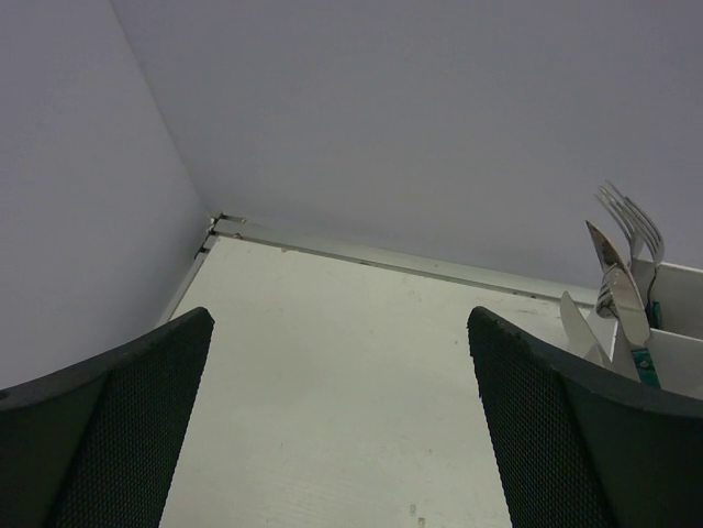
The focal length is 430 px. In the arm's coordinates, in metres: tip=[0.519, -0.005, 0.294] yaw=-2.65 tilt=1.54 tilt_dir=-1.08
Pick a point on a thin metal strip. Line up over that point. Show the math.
Thin metal strip: pixel (462, 274)
Spot straight below the gripper: (365, 505)
Error right in the picture ≈ 0.119 m
Error up in the picture ≈ 0.237 m
Picture right, in the arm's axes = (cos(yaw), sin(yaw)) = (cos(-2.65), sin(-2.65)) = (-0.882, -0.472)
Picture up, in the arm's axes = (-sin(yaw), cos(yaw)) = (0.472, -0.882)
Move = error right × picture right + error up × picture up = 0.119 × (-0.882, -0.472) + 0.237 × (0.472, -0.882) = (0.007, -0.265) m
Target = tip + move = (0.519, -0.005) + (0.007, -0.265) = (0.526, -0.270) m
Distance to move = √(0.007² + (-0.265)²) = 0.265 m
Lined up already (within 0.02 m)? 0.265 ≥ 0.02, so no
